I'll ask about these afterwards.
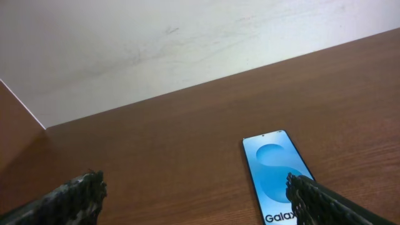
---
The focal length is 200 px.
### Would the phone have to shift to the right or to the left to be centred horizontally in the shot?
left

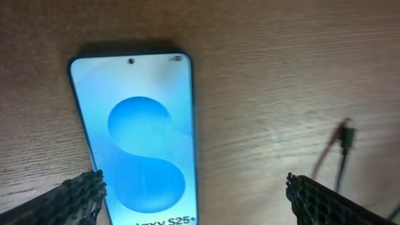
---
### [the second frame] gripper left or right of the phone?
right

